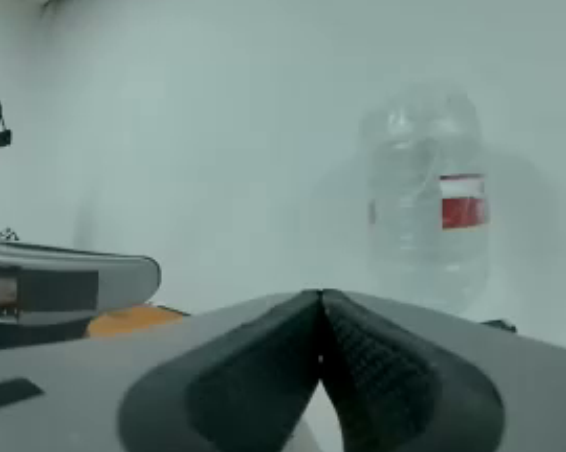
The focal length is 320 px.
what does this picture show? A wrist-camera view of closed gripper fingers in front of a pale surface, with a transparent labeled bottle on the right and a grey and an orange object on the left.
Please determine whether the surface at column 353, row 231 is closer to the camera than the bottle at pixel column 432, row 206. no
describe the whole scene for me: A clear plastic bottle with a red and white label sits against a plain pale background, right of center. The gripper's dark fingertips meet at the bottom middle. At the left edge there's a grey rounded object with a dark patch, with something orange next to it.
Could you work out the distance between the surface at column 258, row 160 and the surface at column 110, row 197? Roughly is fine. Measured in 3D, the distance from the surface at column 258, row 160 to the surface at column 110, row 197 is 846 mm.
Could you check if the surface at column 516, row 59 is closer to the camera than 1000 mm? yes
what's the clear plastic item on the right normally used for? It's normally used for holding water or another drink.
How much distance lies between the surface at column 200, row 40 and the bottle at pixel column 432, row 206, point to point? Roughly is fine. The distance separating the surface at column 200, row 40 and the bottle at pixel column 432, row 206 is roughly 1119 mm.
